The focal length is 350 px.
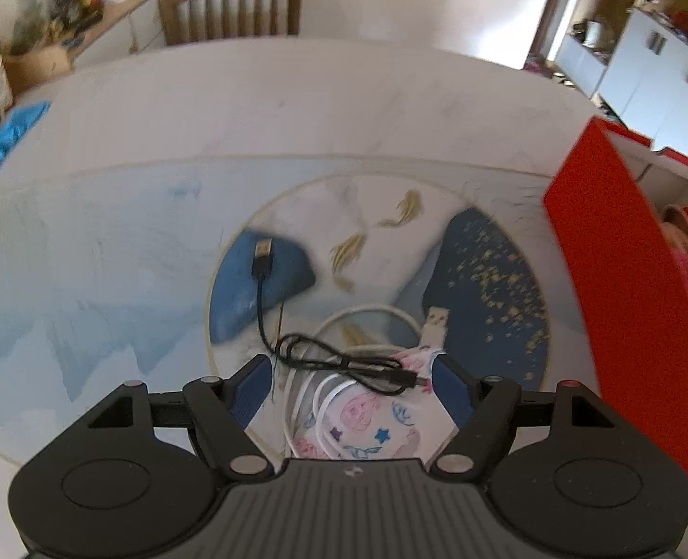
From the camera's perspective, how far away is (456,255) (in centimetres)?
26.5

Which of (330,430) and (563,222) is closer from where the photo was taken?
(330,430)

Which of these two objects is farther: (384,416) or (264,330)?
(264,330)

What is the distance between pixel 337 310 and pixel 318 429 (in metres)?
0.081

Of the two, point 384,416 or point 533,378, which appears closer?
point 384,416

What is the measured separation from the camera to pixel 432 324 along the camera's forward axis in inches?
8.44

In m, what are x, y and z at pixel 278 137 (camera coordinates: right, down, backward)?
(-0.065, -0.139, -0.324)

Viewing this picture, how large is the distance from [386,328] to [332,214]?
0.103m

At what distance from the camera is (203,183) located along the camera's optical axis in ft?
0.949

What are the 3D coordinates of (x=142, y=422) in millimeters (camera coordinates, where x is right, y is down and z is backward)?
(-49, 34, -69)

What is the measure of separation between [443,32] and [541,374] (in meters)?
1.233

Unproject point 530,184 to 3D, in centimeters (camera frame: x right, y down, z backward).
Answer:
(19.2, -9.8, -31.6)

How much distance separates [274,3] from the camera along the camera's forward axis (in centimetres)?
81.5

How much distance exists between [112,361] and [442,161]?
332 mm

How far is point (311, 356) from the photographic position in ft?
0.716

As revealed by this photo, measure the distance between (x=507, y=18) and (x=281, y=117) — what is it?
1.146 m

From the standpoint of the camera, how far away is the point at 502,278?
10.11 inches

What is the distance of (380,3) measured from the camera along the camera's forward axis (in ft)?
2.938

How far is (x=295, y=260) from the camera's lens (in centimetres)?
25.4

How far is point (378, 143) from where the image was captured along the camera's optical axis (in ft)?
1.071

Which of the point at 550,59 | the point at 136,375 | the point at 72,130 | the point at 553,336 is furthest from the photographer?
the point at 550,59

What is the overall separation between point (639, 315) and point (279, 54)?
0.514 m

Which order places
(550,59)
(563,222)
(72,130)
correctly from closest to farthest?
(563,222) → (72,130) → (550,59)
